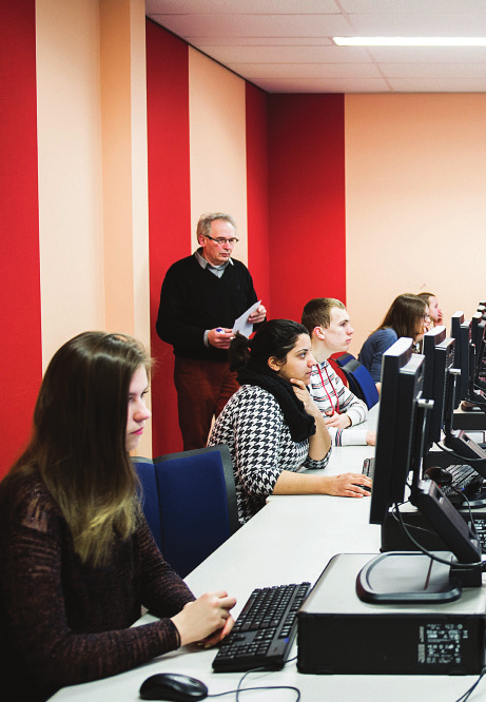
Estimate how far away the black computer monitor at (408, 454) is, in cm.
145.0
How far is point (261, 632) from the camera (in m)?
1.52
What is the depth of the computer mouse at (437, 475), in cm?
212.9
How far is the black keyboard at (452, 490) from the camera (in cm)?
215.2
